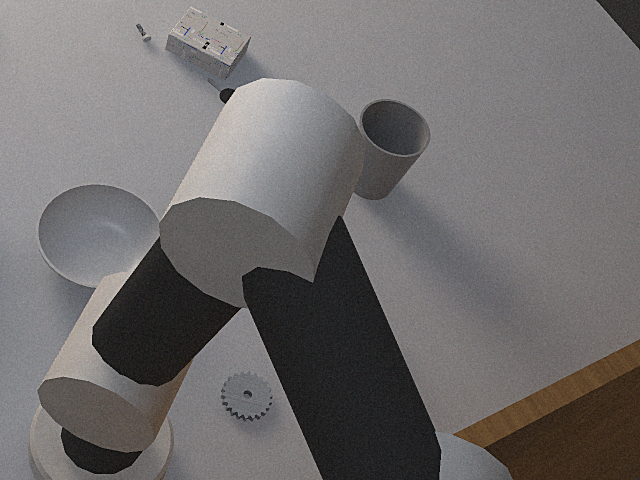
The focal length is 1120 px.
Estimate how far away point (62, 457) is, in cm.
106.9
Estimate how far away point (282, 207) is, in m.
0.683
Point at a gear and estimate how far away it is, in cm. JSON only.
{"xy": [243, 404], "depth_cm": 118.5}
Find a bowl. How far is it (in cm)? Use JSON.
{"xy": [95, 232], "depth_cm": 126.2}
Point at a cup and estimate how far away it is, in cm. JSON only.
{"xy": [392, 136], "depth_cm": 140.4}
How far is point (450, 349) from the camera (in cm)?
130.9
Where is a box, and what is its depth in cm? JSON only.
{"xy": [207, 43], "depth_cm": 144.3}
